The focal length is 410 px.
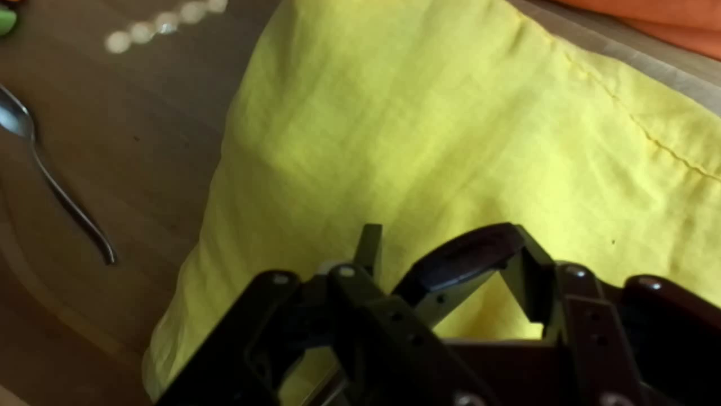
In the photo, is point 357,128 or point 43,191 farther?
point 43,191

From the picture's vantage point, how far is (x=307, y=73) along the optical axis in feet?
0.627

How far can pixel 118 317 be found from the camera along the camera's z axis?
0.446 m

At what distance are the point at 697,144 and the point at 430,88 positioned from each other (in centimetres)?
15.5

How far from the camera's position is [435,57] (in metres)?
0.192

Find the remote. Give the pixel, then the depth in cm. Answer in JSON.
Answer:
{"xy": [467, 257], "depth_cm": 13.7}

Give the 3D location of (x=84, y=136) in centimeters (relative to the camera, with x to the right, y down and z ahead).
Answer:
(-26.3, -6.4, 38.9)

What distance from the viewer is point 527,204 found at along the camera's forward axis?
0.202 m

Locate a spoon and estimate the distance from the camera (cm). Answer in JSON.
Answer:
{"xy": [62, 192], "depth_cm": 41.7}

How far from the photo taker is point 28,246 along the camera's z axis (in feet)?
1.504

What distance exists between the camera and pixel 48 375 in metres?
0.453

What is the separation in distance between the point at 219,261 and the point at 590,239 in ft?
0.710

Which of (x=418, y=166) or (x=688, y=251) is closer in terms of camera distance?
(x=418, y=166)

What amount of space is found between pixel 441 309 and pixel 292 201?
0.098m

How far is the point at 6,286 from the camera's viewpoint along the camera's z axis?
0.466 meters

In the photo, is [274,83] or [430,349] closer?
[430,349]

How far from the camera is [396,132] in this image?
19.1 cm

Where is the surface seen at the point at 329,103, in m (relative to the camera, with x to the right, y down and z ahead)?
(-0.016, -0.047, 0.191)

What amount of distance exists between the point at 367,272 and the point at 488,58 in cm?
12.6
